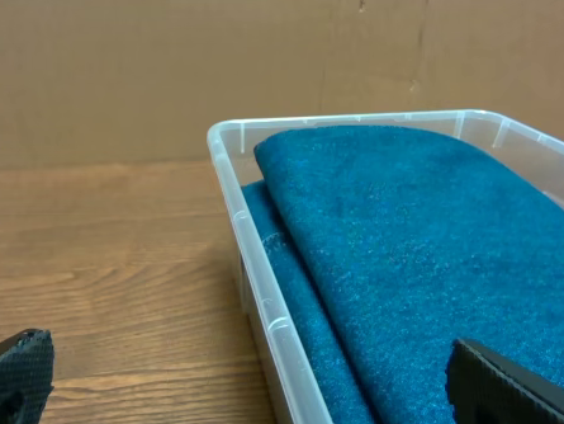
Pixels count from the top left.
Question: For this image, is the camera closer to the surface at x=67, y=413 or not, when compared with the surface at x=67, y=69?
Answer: Yes.

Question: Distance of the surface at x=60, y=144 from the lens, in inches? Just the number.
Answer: 22.2

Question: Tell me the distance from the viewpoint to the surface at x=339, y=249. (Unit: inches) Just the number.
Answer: 8.6

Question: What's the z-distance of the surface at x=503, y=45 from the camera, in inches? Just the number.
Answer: 26.0

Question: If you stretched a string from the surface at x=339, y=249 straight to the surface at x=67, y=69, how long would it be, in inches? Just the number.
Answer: 19.0

